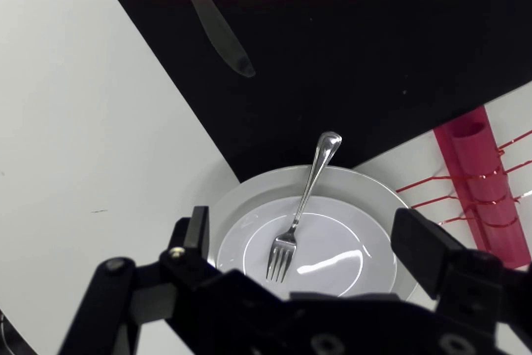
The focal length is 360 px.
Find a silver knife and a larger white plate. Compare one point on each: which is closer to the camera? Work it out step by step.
Silver knife: at (219, 33), depth ~ 30.6 cm
Larger white plate: at (261, 195), depth ~ 34.8 cm
Comparison: 30.6 < 34.8
Answer: silver knife
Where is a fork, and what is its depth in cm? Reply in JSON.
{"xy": [329, 142], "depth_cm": 29.9}
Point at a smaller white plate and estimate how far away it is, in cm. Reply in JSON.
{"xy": [342, 265], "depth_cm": 38.5}
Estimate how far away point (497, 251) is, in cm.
35.6
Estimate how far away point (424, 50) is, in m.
0.295
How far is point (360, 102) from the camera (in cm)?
31.8
